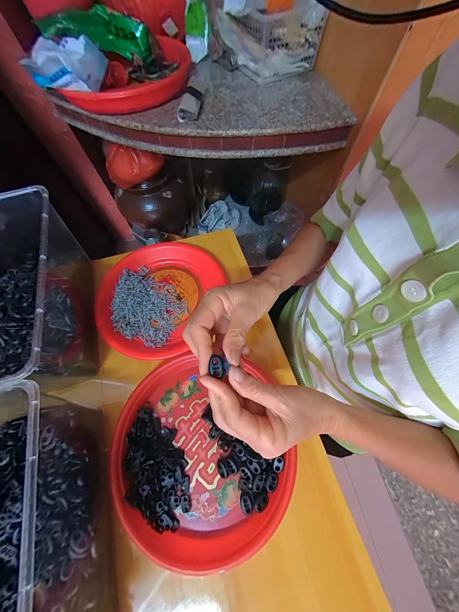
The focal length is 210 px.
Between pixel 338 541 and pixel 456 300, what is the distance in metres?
0.398

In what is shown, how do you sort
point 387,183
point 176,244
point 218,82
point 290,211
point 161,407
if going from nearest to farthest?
1. point 387,183
2. point 161,407
3. point 176,244
4. point 218,82
5. point 290,211

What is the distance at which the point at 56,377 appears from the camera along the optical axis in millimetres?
287

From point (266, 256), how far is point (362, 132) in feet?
1.773

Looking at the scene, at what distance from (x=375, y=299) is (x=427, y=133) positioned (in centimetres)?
14.2

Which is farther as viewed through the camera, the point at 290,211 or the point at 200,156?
the point at 290,211

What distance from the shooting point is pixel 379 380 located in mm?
201

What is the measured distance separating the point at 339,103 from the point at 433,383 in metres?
0.677

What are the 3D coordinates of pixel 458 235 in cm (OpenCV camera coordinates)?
(15.4, -4.7, 13.9)

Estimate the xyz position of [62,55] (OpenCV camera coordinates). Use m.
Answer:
(-0.324, -0.485, 0.400)

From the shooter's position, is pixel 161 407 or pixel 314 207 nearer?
pixel 161 407

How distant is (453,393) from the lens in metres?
0.144

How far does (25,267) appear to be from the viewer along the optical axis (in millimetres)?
387

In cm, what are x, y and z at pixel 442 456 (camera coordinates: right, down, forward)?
(22.8, 16.1, 22.1)

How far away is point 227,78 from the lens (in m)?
0.599

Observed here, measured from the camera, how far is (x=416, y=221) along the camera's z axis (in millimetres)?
164

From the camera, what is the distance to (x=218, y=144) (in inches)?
20.66

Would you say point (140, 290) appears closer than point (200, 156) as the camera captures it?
Yes

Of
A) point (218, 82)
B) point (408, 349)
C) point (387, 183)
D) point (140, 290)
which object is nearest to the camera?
point (408, 349)

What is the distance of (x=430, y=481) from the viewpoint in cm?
21.9

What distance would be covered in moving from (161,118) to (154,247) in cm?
33.9

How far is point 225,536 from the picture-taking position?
254mm

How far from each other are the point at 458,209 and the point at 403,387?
13.7 centimetres
